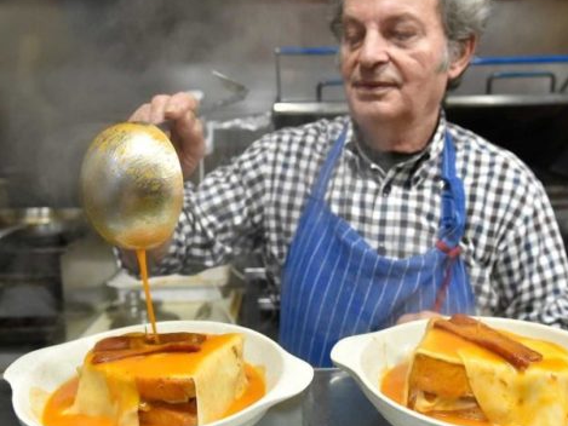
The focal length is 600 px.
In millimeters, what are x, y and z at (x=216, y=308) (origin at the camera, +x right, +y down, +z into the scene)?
(-274, 386, 2431)

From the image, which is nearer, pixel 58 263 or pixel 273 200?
pixel 273 200

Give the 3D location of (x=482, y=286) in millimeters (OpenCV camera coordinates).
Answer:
(541, 200, 1602)

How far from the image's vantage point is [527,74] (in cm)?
285

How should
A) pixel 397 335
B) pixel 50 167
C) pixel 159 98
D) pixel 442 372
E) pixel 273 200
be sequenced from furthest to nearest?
pixel 50 167
pixel 273 200
pixel 159 98
pixel 397 335
pixel 442 372

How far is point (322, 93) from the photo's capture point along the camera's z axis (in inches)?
138

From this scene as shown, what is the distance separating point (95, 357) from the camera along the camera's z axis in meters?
0.77

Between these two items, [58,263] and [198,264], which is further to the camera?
[58,263]

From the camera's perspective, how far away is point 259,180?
1777mm

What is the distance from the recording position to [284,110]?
254cm

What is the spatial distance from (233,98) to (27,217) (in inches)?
62.2

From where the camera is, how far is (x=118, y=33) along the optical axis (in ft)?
10.3

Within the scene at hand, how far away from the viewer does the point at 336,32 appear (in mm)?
1662

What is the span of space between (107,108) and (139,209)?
2.56 metres

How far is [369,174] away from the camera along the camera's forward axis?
1.68 metres

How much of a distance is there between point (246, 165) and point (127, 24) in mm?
1660

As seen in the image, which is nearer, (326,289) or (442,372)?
(442,372)

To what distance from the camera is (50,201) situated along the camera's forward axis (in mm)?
3130

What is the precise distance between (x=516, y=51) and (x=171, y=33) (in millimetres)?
1978

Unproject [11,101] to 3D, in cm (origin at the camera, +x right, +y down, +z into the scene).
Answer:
(-148, -61, 331)

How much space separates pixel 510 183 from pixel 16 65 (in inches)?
109

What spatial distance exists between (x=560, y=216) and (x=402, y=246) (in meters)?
1.34

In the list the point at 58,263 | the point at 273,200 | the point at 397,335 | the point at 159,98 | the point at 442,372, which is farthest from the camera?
the point at 58,263
